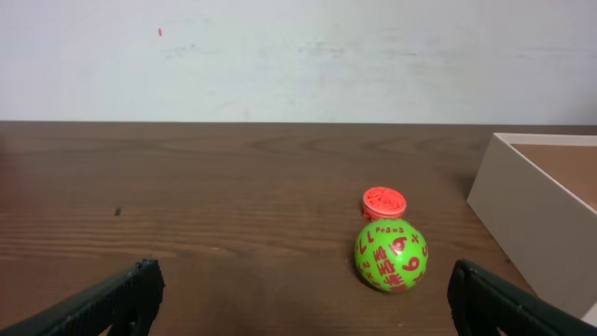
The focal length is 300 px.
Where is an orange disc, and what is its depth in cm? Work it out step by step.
Pixel: (384, 202)
Edges: (363, 203), (406, 203)
Span in the image = 406 - 363 = 43 px
Real span ≈ 5.1 cm
Depth = focal length * real span / span in the image = 300 * 5.1 / 43 = 35.6 cm
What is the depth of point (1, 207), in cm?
37.6
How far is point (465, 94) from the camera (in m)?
0.601
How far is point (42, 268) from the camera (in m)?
0.300
